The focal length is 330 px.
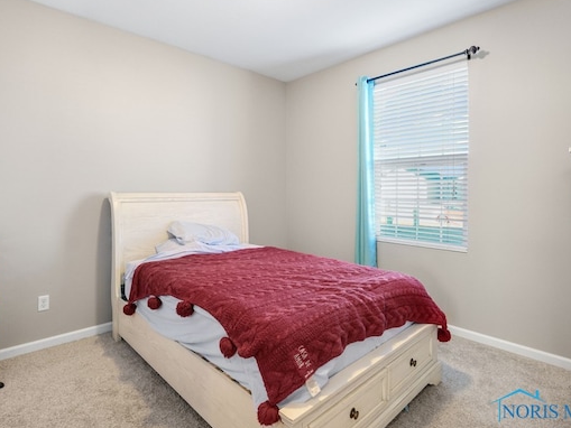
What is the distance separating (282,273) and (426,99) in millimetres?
2049

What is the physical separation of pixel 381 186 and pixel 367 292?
177cm

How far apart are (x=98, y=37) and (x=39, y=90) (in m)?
0.66

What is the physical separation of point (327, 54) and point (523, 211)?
217 cm

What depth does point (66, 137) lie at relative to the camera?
2416mm

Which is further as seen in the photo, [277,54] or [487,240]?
[277,54]

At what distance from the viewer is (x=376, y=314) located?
5.54 ft

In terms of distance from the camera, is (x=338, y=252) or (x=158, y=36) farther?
(x=338, y=252)

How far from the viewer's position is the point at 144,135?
9.38 ft

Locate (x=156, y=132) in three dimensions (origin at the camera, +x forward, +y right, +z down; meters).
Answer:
(2.94, -1.20, -0.75)

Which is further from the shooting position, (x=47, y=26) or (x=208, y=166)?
(x=208, y=166)

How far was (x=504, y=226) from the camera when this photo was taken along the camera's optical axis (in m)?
2.62

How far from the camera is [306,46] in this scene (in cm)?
312

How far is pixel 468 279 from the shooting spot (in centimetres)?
281

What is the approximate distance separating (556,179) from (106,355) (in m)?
3.36

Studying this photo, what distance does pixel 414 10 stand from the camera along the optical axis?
8.40ft

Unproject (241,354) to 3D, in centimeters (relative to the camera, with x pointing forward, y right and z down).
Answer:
(131, -18, 55)

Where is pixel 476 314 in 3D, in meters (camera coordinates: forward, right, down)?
(2.79, 1.50, 0.79)

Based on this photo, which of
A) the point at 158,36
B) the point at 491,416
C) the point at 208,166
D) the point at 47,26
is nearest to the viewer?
the point at 491,416

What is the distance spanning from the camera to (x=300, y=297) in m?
1.64

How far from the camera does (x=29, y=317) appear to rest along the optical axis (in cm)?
230

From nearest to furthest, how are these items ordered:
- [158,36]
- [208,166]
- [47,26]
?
[47,26], [158,36], [208,166]

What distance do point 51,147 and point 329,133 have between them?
2618 mm
